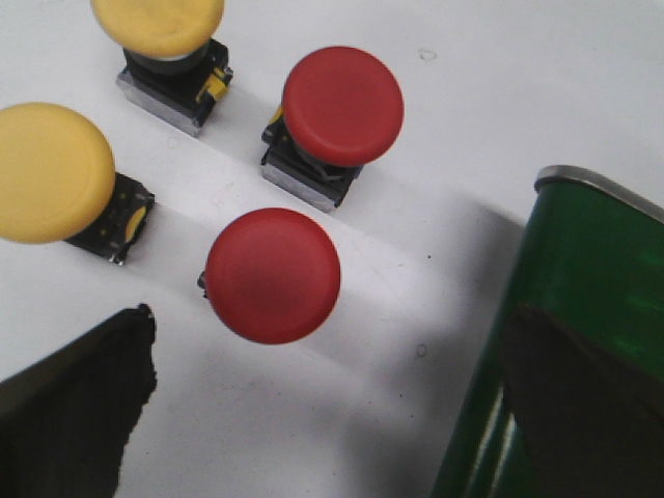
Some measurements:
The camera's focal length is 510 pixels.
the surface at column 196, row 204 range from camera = 216 millimeters.
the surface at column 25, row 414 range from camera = 64 millimeters.
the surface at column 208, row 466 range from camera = 200 millimeters.
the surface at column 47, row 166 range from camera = 136 millimeters.
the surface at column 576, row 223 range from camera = 170 millimeters.
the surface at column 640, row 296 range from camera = 170 millimeters.
